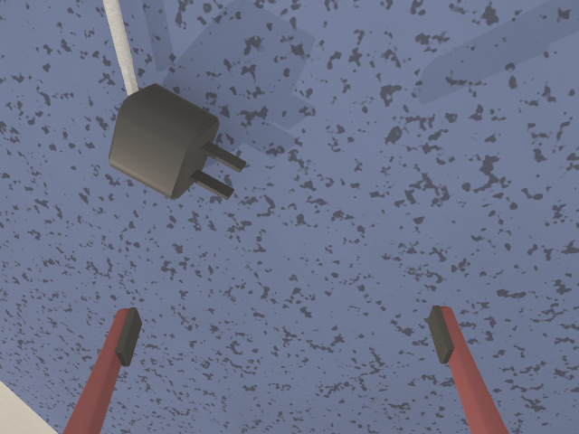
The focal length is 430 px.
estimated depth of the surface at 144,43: 14.7 cm
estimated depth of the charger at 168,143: 13.6 cm
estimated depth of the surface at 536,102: 12.6 cm
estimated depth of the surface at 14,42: 16.0 cm
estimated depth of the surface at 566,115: 12.6 cm
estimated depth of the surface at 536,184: 13.8 cm
